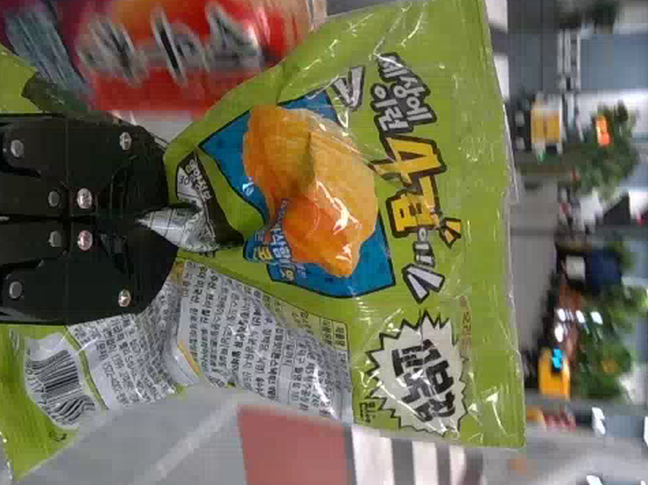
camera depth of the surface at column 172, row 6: 24.8 cm
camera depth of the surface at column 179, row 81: 26.5 cm
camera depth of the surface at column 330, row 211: 14.0 cm
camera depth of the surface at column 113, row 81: 27.0 cm
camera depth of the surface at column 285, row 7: 24.9 cm
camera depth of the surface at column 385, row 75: 14.8 cm
